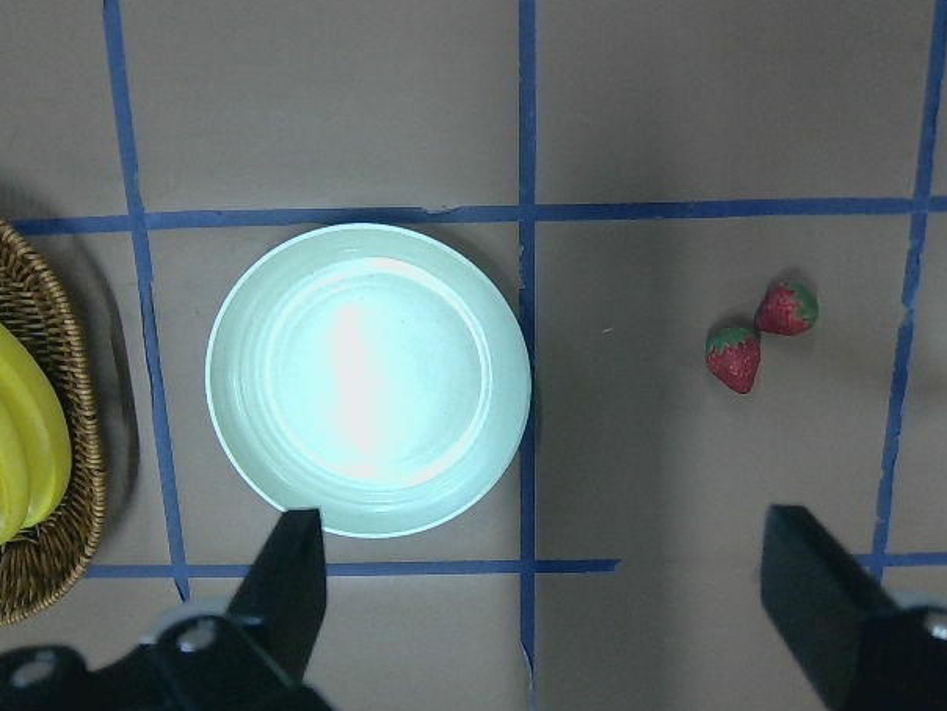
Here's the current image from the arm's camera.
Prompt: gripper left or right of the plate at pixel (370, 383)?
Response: right

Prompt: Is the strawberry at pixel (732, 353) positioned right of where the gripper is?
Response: yes

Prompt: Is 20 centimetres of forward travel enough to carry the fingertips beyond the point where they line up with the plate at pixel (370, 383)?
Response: no

